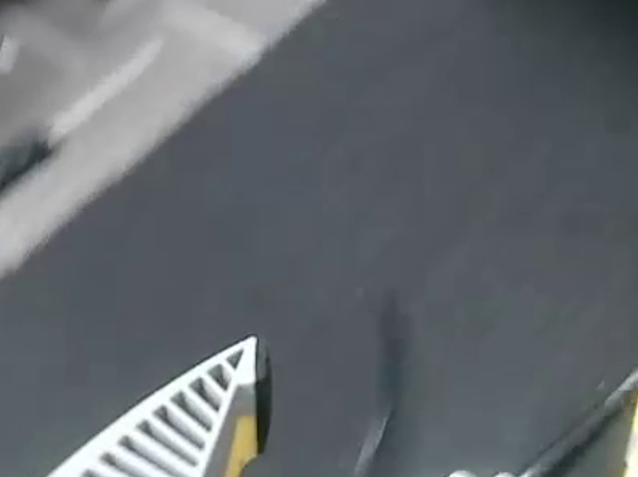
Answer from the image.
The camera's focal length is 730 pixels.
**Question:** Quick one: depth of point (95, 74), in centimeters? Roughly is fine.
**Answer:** 137cm

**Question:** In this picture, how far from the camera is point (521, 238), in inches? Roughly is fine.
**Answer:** 10in

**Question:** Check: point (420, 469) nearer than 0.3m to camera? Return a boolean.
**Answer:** true

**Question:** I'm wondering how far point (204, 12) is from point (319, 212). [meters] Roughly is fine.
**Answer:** 1.22m

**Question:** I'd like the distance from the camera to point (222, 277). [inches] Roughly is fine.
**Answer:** 11in

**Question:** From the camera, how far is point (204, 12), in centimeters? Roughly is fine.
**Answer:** 141cm

